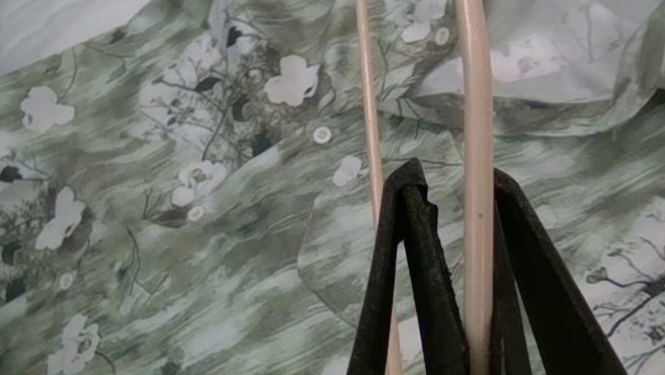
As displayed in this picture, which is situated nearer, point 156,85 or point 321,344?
point 321,344

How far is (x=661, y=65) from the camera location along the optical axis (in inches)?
12.98

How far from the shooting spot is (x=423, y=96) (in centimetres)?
41.4

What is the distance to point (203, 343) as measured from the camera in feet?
1.300

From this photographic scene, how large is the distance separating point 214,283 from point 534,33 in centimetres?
26.1

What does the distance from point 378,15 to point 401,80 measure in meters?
0.076

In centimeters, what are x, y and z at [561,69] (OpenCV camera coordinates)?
(14.3, -7.4, 39.7)

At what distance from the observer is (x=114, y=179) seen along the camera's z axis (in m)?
0.509

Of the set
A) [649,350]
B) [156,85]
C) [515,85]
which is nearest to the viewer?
[649,350]

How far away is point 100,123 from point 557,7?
370mm

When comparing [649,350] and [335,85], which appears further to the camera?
[335,85]

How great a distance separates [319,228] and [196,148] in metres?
0.144

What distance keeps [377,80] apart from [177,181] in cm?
16.3

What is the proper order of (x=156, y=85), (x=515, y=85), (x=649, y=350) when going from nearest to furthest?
(x=649, y=350)
(x=515, y=85)
(x=156, y=85)

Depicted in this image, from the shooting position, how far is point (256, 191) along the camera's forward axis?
440mm

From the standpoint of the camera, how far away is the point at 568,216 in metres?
0.341

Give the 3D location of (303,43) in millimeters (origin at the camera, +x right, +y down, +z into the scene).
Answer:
(-21, -108, 499)

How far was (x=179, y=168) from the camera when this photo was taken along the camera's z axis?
495mm

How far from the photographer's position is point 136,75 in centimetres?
56.9

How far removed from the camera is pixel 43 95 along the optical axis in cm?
58.5

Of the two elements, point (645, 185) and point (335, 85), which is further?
point (335, 85)

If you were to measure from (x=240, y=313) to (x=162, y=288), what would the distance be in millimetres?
69

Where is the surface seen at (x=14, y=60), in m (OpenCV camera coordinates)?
(-0.305, -0.123, 0.670)
